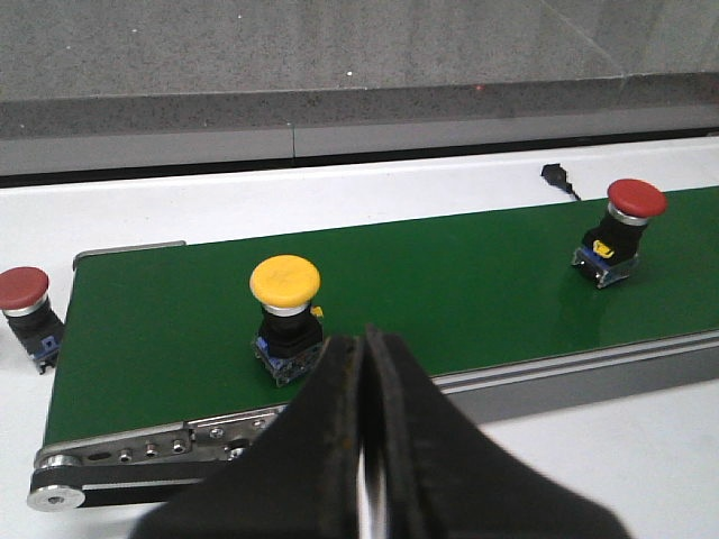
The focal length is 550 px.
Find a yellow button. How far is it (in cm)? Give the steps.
Location: (285, 281)
Opposite edges: (249, 281), (319, 281)
Size in the image = 319 − 249 = 70 px
True size ≈ 3.7 cm
Depth = focal length × true size ÷ size in the image = 550 × 3.7 ÷ 70 = 29.1 cm
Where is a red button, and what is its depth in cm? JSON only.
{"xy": [635, 197], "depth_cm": 36.7}
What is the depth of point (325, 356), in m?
0.106
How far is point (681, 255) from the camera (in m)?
0.439
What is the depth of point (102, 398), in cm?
32.2
